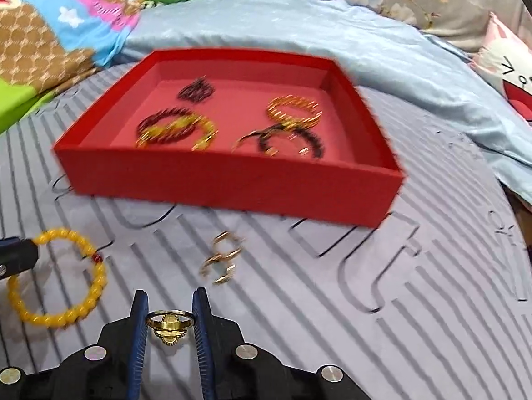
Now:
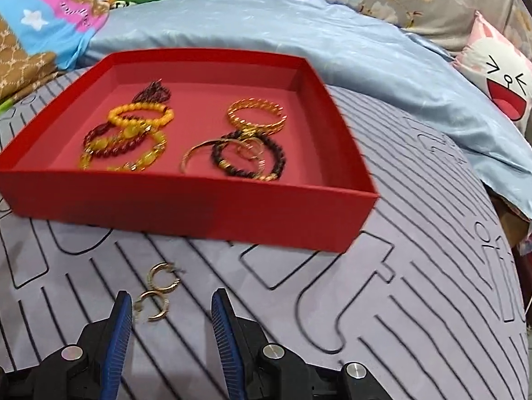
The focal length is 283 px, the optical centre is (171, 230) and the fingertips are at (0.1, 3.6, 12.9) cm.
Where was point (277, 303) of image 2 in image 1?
[324, 268]
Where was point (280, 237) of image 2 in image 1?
[323, 213]
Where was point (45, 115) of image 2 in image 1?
[102, 103]
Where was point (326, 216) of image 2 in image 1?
[362, 193]
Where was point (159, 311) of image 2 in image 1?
[224, 274]
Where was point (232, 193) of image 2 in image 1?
[280, 172]
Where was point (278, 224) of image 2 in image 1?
[322, 200]
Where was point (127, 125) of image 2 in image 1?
[178, 116]
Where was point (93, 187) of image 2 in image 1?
[156, 165]
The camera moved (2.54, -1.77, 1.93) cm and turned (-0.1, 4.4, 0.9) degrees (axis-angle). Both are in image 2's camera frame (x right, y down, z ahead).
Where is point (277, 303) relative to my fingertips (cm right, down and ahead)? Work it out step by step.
In image 1: (324, 268)
Lens distortion: noticeable, but triangulation still works here
Without the rotation = (324, 268) rotated by (0.1, -4.4, -0.9) degrees = (297, 264)
Parallax in y = 264 - 303 = -39 px
Pixels from centre = 264 - 230 = 34 px
Depth = (focal length * move down - pixels from centre * move ahead) / parallax = (283 * (-1.77) - 34 * 1.93) / (-39) = (-500.91 - 65.62) / (-39) = -566.53 / (-39) = 14.5 cm
Right of the camera ≈ 5.9 cm
Down from the camera ≈ 4.1 cm
Offset = (right, down, depth) - fingertips = (5.9, 4.1, 14.5) - (0.1, 3.6, 12.9) = (5.8, 0.5, 1.6) cm
Between the fingers? no
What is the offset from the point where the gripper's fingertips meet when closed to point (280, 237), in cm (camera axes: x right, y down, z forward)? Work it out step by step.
In image 1: (323, 213)
Lens distortion: too large to triangulate
Depth by eye ≈ 15.2 cm
Right of the camera ≈ 6.2 cm
Down from the camera ≈ 0.4 cm
Offset = (right, down, depth) - fingertips = (6.2, 0.4, 15.2) - (0.1, 3.6, 12.9) = (6.1, -3.2, 2.3) cm
Between the fingers? no
